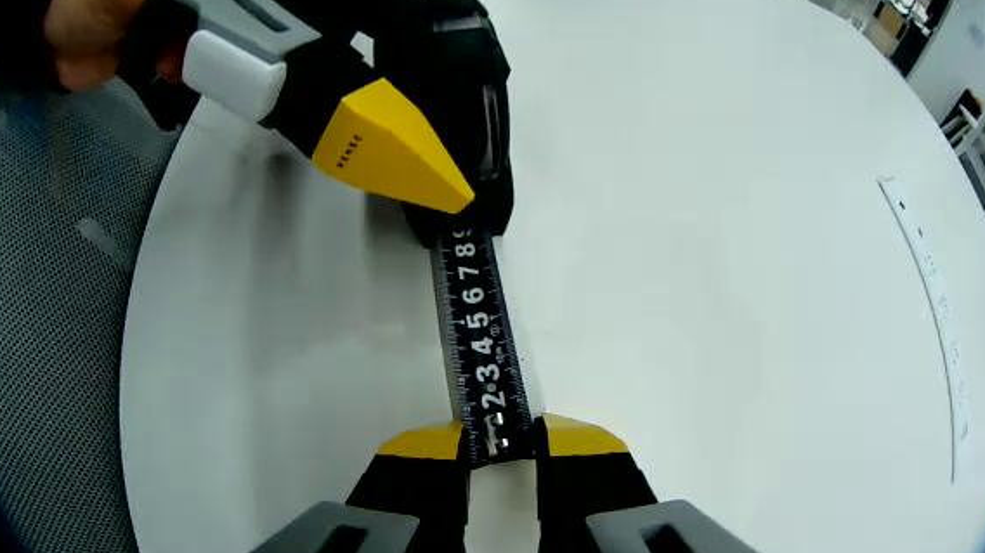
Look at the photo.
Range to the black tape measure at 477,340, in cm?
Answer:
12.1 cm.
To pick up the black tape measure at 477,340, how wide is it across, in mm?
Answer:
Close to 23 mm.
